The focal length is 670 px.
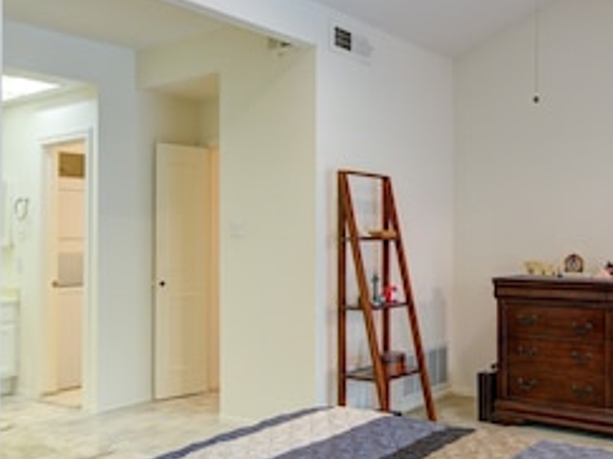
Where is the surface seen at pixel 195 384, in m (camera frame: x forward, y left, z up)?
(5.76, 0.80, -1.24)

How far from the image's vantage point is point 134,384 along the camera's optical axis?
541cm

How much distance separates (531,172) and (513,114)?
0.47 metres

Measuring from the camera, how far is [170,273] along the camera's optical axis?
561 centimetres

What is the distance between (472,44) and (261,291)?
2.43 m

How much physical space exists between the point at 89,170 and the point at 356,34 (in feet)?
7.20

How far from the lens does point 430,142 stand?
16.5ft

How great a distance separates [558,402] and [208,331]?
2980mm

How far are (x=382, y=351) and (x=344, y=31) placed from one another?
6.81 feet

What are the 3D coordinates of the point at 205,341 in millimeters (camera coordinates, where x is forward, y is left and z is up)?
(5828, 737, -910)

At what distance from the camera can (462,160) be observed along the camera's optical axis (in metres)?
5.15

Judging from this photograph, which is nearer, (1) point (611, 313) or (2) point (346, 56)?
(1) point (611, 313)

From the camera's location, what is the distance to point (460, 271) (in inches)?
204

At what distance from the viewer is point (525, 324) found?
13.7 feet

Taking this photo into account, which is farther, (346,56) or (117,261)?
(117,261)

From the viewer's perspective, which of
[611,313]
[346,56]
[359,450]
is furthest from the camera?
[346,56]

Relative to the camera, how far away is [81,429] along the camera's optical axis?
15.6ft

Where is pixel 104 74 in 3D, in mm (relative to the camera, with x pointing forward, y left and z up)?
(5303, 1347, 1107)

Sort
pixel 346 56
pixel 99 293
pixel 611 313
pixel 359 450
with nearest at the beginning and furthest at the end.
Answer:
1. pixel 359 450
2. pixel 611 313
3. pixel 346 56
4. pixel 99 293

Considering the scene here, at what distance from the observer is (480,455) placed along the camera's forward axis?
1949 mm

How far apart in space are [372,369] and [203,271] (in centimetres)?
197

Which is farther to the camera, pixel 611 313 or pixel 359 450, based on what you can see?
pixel 611 313

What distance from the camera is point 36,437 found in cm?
466
